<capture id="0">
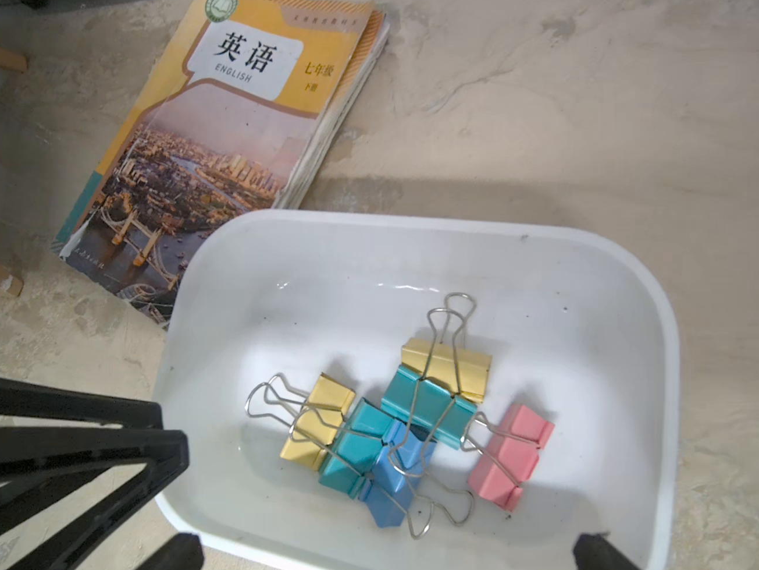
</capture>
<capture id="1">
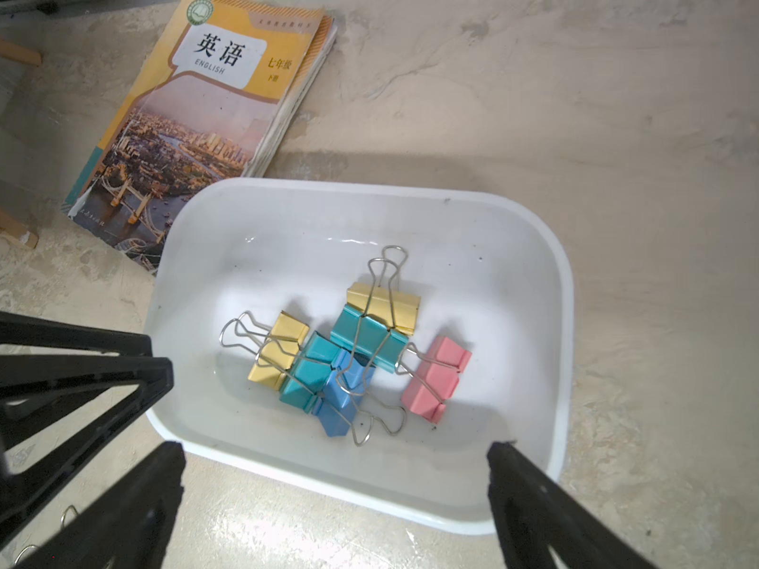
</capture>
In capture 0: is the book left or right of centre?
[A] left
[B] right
[A] left
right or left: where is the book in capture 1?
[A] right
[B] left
[B] left
